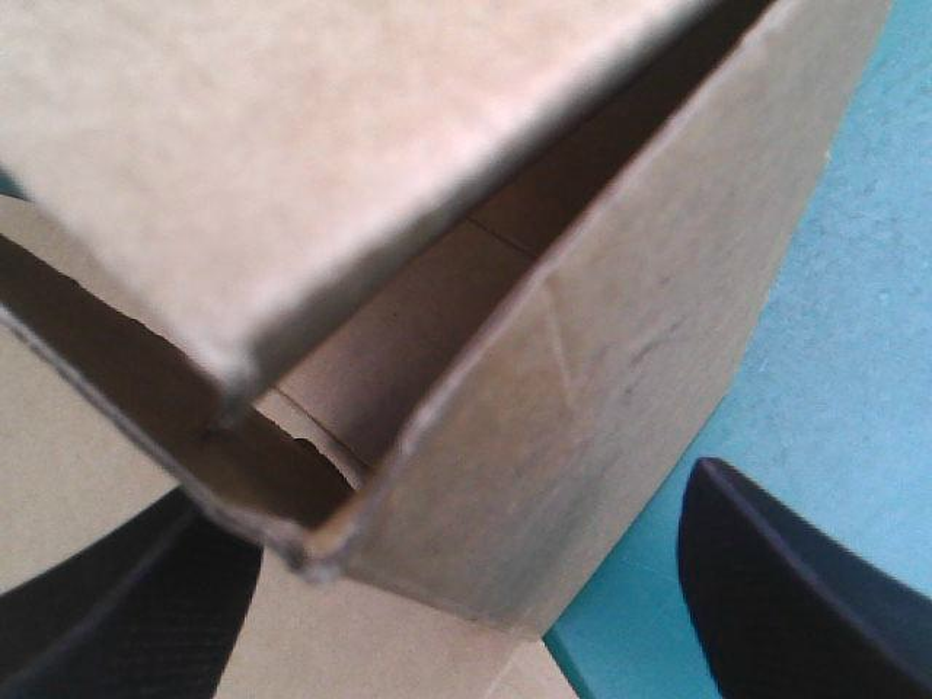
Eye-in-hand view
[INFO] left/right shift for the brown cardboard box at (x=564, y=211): 3.4cm to the right.
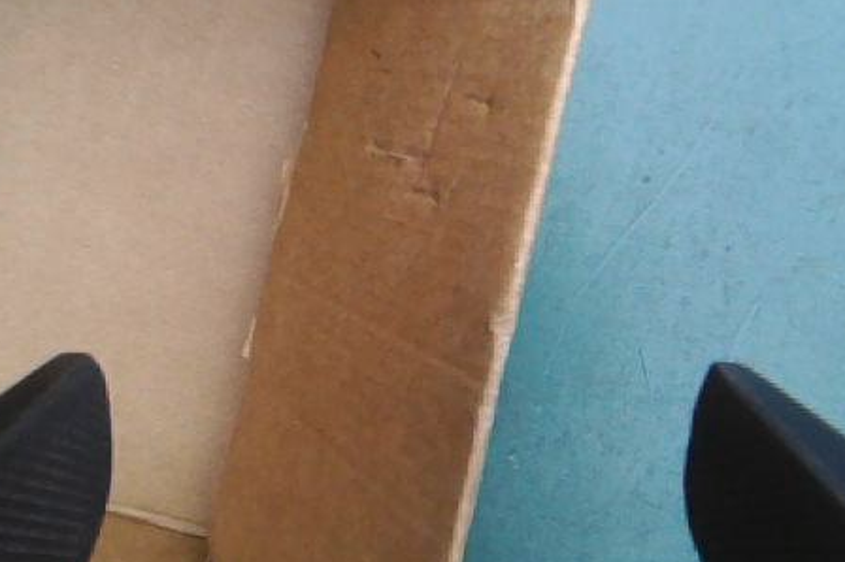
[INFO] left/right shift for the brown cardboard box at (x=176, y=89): 6.7cm to the left.
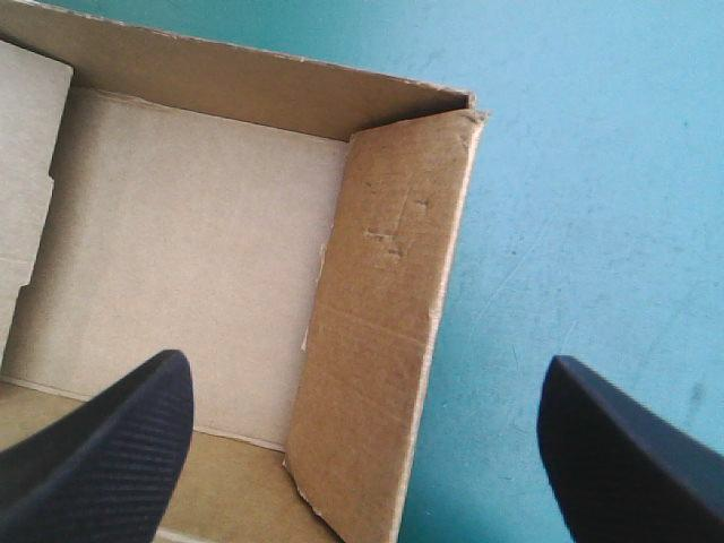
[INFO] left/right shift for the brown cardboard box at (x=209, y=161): 8.9cm to the left.
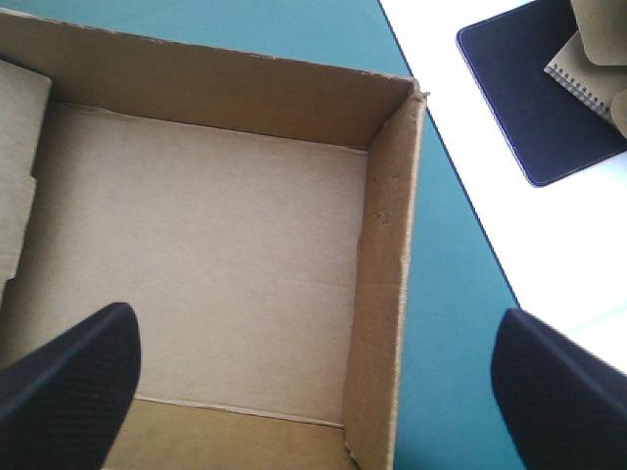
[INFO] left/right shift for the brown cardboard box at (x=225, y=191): 6.3cm to the left.
